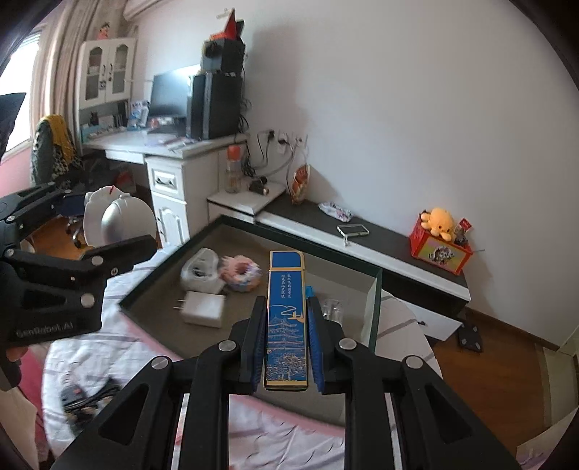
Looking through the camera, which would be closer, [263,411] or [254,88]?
[263,411]

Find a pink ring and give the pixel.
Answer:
(242, 273)

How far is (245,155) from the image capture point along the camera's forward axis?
49.86 inches

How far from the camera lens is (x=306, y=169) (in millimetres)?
1168

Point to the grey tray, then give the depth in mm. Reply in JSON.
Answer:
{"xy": [376, 307], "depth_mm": 255}

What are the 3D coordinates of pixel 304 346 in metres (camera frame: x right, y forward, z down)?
(0.008, 0.089, 0.043)

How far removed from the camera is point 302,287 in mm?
113

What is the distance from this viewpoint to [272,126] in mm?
1138

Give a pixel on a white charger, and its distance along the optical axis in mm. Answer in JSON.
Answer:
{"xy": [202, 307], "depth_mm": 250}

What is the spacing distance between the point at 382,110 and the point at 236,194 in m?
0.883

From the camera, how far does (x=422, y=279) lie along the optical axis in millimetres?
866

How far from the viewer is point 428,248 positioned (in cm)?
92.9

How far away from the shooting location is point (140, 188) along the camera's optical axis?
1.947 meters

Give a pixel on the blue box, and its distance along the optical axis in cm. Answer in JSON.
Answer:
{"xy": [287, 318], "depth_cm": 10.0}

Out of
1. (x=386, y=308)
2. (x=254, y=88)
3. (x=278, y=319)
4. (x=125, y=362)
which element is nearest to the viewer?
(x=278, y=319)

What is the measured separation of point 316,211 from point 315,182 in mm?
176

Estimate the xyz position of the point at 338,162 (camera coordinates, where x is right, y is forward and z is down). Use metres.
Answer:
(0.288, 1.108, -0.453)

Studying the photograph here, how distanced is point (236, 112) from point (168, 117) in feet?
1.759

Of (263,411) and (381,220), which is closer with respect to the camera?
(263,411)

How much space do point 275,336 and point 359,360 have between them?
0.130 feet

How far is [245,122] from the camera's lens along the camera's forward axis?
1180mm
